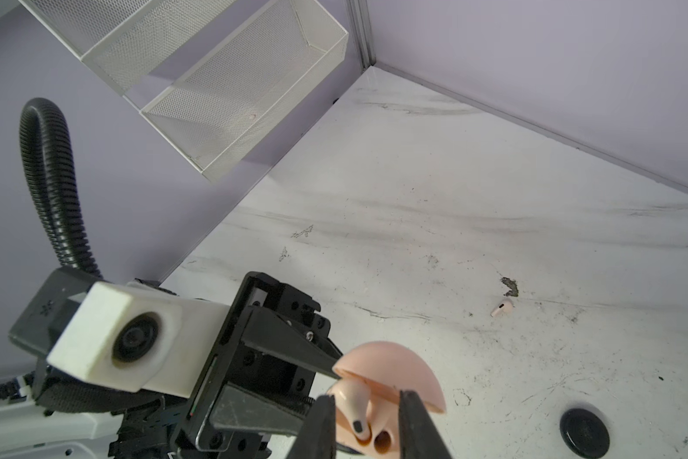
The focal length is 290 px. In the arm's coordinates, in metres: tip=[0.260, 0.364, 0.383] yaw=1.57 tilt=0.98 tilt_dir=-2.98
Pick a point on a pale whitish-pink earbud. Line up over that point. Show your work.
Pale whitish-pink earbud: at (350, 390)
Where the gripper would land: (379, 410)
Offset right in the picture ≈ -0.011 m
Offset up in the picture ≈ 0.006 m
Picture right, in the arm's axes = (cos(yaw), sin(yaw)) = (cos(1.57), sin(1.57)) = (0.001, 1.000)
Picture up, in the arm's axes = (-sin(yaw), cos(yaw)) = (-1.000, 0.001)
Move = offset right × picture right + offset up × picture up = -0.011 × (0.001, 1.000) + 0.006 × (-1.000, 0.001) = (-0.006, -0.011) m
New position = tip + move = (0.260, 0.364) + (-0.006, -0.011) = (0.254, 0.353) m
Length of the move = √((-0.006)² + (-0.011)²) = 0.013 m
Lined up before the move (within 0.02 m)? 0.013 < 0.02, so yes
